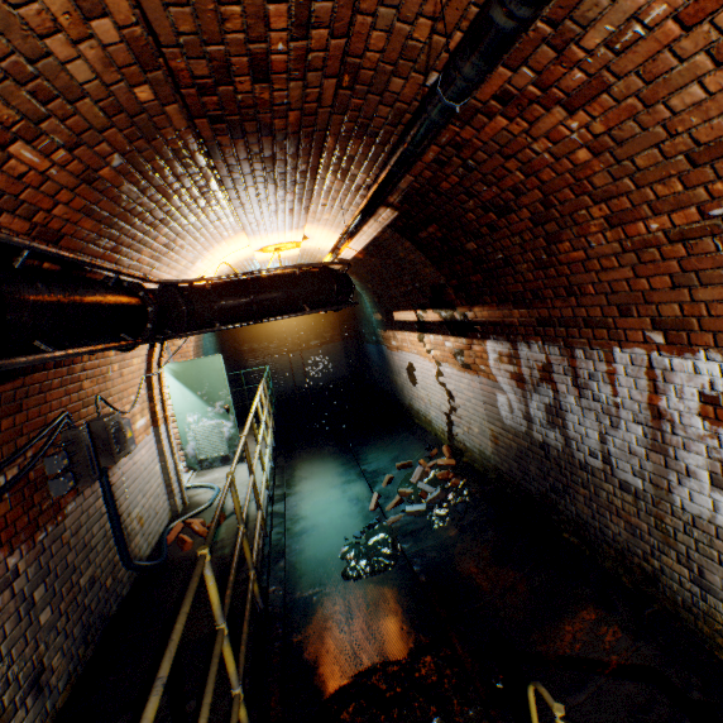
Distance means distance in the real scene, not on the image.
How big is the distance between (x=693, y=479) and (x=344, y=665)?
364 centimetres

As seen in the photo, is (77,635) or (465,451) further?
(465,451)

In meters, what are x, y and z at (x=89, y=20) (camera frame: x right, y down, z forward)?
(-1.06, -1.33, 1.55)

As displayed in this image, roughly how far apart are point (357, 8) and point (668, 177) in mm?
1715

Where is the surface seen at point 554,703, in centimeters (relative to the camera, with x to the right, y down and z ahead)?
(105, 185, 224)

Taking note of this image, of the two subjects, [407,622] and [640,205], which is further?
[407,622]

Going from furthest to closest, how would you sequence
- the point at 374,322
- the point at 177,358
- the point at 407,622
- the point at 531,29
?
1. the point at 374,322
2. the point at 177,358
3. the point at 407,622
4. the point at 531,29

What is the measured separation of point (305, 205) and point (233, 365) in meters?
10.5

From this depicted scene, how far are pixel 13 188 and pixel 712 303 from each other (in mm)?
3800

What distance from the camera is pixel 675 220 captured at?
2.11m

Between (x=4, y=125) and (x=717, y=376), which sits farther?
(x=717, y=376)

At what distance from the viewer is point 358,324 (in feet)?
45.5

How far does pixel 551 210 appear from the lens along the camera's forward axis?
2.79 m

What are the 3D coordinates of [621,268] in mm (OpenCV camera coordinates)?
(1730, -620, 2633)

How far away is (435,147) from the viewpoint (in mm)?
2886

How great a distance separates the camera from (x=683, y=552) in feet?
9.52

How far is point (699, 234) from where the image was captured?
2.05 m

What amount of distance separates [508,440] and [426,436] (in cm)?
328

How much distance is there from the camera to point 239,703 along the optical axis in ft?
8.54

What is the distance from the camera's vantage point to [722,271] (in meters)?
2.06

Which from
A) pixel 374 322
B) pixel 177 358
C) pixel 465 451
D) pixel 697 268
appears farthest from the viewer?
pixel 374 322

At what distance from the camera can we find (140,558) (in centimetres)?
488

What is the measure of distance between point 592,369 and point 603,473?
3.12ft
